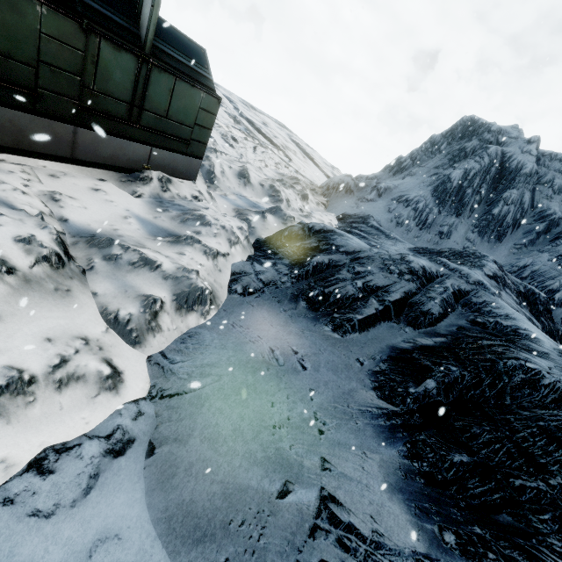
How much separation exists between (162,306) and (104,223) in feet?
8.17

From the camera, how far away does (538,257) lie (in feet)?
53.7

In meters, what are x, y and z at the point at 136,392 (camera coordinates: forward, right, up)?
(3.76, -1.93, -1.49)

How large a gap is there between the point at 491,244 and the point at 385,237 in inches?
316

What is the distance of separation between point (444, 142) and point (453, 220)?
8.22 meters

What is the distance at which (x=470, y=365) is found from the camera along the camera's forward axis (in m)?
4.98

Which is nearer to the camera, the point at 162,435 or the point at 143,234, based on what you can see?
the point at 162,435

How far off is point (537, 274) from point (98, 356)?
67.8ft

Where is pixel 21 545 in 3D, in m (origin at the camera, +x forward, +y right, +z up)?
(2.37, -2.19, -2.23)

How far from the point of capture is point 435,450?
3.85 meters

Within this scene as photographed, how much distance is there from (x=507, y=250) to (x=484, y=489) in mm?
19061

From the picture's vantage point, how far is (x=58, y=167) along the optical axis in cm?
638

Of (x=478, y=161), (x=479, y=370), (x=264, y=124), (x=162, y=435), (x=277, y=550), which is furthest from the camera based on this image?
(x=264, y=124)

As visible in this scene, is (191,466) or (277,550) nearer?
(277,550)

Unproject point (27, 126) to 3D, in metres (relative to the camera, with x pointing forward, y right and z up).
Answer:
(5.38, -4.85, 2.97)

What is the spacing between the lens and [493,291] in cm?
829

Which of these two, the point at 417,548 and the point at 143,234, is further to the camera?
the point at 143,234

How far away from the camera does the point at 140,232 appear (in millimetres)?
5992

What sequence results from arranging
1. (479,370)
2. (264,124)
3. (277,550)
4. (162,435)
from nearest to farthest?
(277,550) < (162,435) < (479,370) < (264,124)

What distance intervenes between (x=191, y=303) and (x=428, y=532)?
440cm

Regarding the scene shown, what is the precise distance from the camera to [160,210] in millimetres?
7031

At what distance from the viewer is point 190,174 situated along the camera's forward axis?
8.94 meters

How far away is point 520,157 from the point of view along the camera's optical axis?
60.7ft
